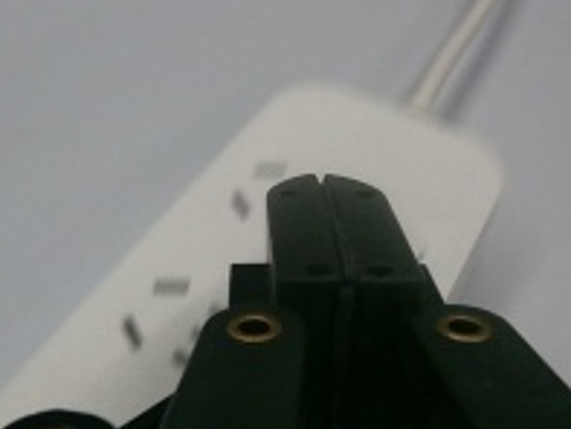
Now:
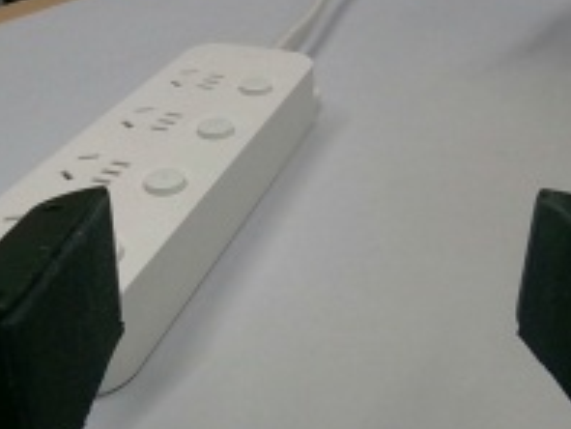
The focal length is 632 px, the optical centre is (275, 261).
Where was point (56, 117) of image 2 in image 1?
[54, 159]
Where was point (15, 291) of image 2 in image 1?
on the gripper
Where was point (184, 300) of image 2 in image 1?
out of view
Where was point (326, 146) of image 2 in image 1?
hidden
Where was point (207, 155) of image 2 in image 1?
out of view
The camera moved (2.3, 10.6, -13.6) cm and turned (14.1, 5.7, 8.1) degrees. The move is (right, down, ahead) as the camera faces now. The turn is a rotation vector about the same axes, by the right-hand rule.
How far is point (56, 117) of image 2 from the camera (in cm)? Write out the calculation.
In image 1: (54, 159)
Lens distortion: small
Without the rotation = (54, 159) rotated by (-14.1, -5.7, -8.1) degrees = (-20, 352)
Shift in y = 352 - 117 = 235 px
Pixels from centre = 352 - 261 = 91 px
Depth = (focal length * move down - pixels from centre * move ahead) / shift = (632 * 10.6 - 91 * (-13.6)) / 235 = (6699.2 - (-1237.6)) / 235 = 7936.8 / 235 = 33.8 cm
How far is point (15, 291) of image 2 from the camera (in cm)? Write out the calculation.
In image 1: it moves with the camera, so can't triangulate
Depth: about 7.6 cm
